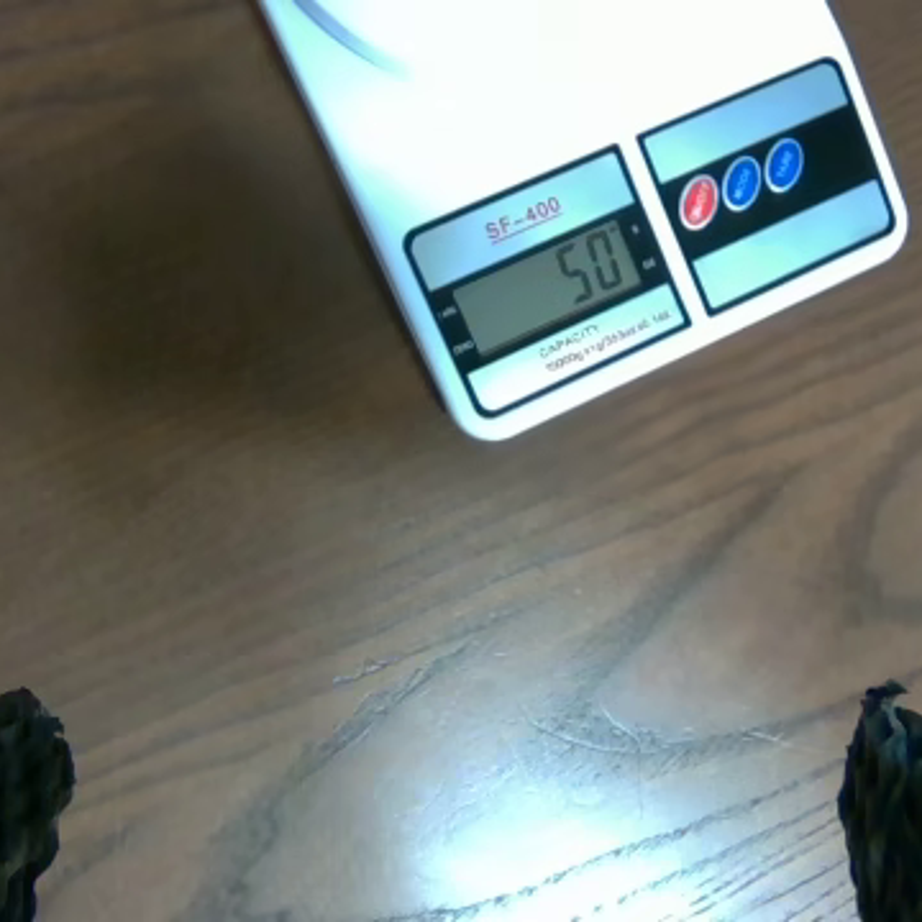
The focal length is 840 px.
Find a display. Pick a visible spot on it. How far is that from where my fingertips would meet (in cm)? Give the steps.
Where the fingertips would meet: at (455, 756), depth ≈ 9.5 cm
Display: at (572, 277), depth ≈ 23.1 cm
Ahead = object depth - fingertip depth = 23.1 - 9.5 = 13.6 cm
Right of the fingertips ≈ 3.1 cm
Down from the fingertips ≈ -8.5 cm
Distance = √(ahead² + right² + down²) = √(13.6² + 3.1² + (-8.5)²) = 16.3 cm
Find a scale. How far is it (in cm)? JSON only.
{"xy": [613, 157], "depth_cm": 23.2}
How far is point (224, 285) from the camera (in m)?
0.238
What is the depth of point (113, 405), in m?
0.232
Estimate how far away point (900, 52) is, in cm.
26.9
